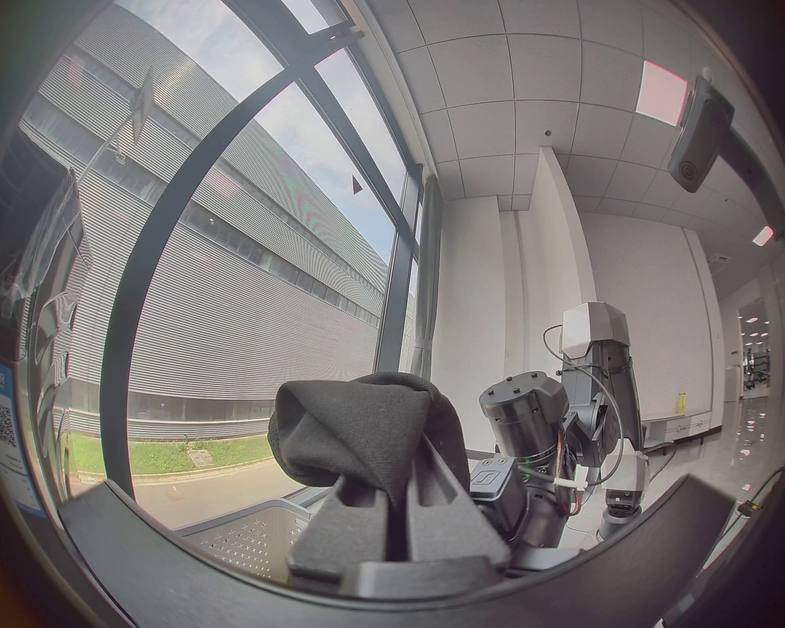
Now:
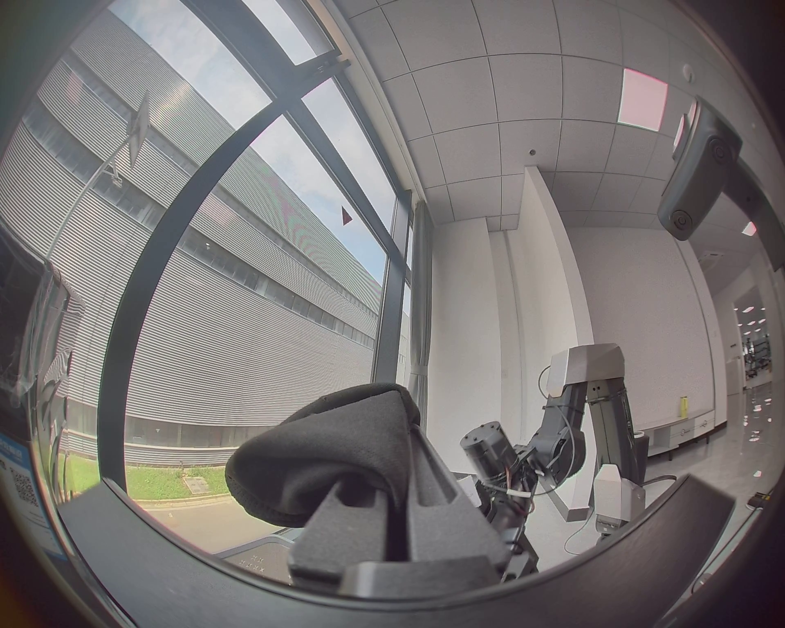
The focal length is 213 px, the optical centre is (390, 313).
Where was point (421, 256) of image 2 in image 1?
[430, 232]
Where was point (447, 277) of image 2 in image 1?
[455, 253]
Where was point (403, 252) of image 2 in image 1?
[412, 226]
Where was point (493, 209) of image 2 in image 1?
[505, 188]
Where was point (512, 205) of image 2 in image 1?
[524, 185]
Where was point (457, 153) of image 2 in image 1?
[471, 128]
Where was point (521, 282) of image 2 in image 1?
[530, 263]
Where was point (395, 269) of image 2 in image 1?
[403, 244]
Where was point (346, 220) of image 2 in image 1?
[356, 189]
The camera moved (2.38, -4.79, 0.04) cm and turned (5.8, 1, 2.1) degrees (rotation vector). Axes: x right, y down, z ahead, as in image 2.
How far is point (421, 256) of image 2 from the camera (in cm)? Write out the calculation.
In image 1: (430, 232)
Lens distortion: small
With the camera's turn undone = (430, 232) rotated by (-5.8, -1, -2.1) degrees = (422, 255)
Shift in x = 422 - 421 = 1 px, too small to triangulate
Estimated depth ≈ 203.4 cm
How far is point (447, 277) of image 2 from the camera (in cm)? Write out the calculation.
In image 1: (455, 253)
Lens distortion: small
With the camera's turn undone = (455, 253) rotated by (-5.8, -1, -2.1) degrees = (448, 274)
Shift in y = 274 - 277 = -3 px, too small to triangulate
Estimated depth ≈ 225.6 cm
